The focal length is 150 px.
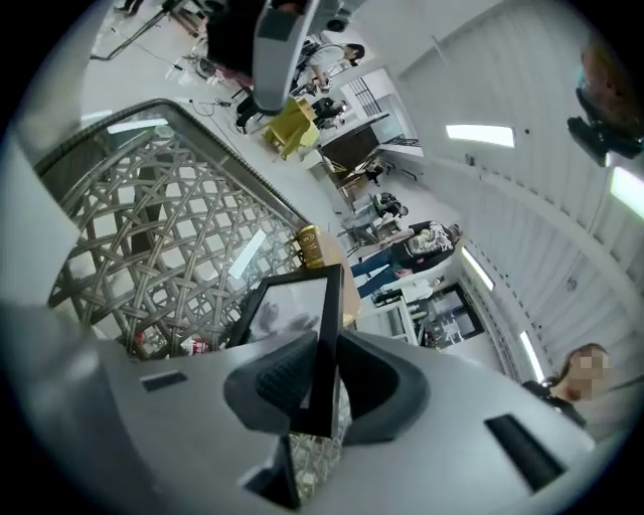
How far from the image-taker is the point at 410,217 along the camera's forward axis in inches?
143.08

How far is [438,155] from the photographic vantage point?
2.62 m

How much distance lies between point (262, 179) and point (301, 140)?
5.951 feet

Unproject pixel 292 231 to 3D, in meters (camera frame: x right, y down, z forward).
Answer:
(-0.079, -0.055, 0.337)

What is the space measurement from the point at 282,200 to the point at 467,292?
220.20 inches

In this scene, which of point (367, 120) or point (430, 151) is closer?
point (430, 151)

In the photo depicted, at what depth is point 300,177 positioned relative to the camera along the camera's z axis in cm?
246.8

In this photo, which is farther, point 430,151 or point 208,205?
point 430,151

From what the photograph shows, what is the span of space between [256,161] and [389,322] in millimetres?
4247

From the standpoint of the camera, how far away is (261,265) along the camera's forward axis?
0.742 ft

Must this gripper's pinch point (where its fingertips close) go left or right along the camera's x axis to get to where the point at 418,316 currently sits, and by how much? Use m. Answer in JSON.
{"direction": "right", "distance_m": 1.170}

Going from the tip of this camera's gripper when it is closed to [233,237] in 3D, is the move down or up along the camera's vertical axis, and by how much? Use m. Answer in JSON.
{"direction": "up", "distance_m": 0.079}

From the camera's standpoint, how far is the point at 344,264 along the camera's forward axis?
1.275ft

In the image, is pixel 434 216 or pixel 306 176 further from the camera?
pixel 434 216

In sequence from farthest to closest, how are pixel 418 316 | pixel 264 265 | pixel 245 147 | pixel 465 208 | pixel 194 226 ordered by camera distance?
pixel 465 208, pixel 418 316, pixel 245 147, pixel 264 265, pixel 194 226

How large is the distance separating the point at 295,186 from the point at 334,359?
2.36m

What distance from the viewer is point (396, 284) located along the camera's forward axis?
393.5 centimetres

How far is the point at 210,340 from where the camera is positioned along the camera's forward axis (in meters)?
0.12

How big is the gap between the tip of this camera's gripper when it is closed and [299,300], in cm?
5.4

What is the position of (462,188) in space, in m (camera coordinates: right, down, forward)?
(2.841, -1.423, 2.409)

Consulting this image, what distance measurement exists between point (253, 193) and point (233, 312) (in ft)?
0.71

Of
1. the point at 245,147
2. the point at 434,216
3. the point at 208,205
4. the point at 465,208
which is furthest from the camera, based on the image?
the point at 434,216

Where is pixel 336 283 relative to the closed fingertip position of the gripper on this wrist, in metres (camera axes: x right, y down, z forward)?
(0.017, -0.025, 0.049)

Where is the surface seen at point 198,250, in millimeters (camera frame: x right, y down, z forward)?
(-150, -6, 146)

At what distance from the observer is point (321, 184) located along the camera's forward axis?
3406 millimetres

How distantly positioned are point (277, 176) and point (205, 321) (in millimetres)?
2009

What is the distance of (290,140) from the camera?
5.392 ft
